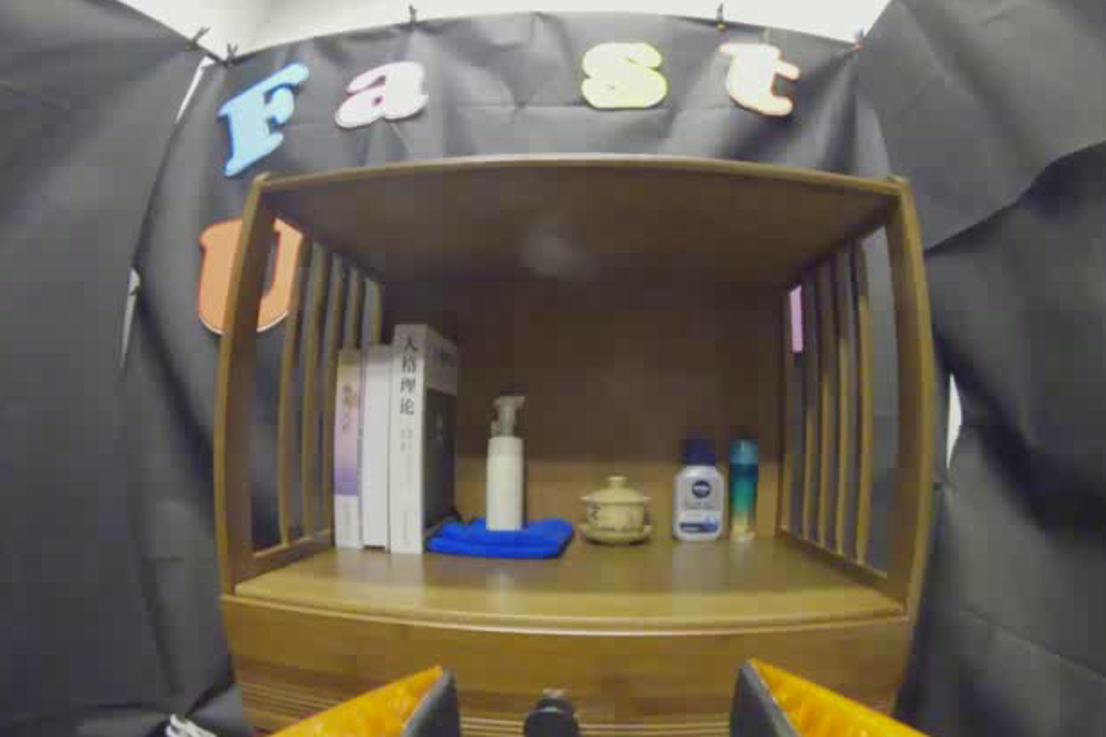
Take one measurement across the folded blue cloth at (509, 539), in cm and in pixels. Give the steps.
Actual span ≈ 14.9 cm
Edge pixels: (427, 539), (569, 539)
Apparent span = 569 - 427 = 142 px
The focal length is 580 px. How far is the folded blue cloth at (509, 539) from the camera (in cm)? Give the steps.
Depth = focal length * actual span / apparent span = 580 * 14.9 / 142 = 60.9 cm
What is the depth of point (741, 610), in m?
0.407
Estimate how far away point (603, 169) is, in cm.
38.9
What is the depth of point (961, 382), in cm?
91.4
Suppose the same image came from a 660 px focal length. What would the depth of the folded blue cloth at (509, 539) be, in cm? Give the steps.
Depth = focal length * actual span / apparent span = 660 * 14.9 / 142 = 69.3 cm
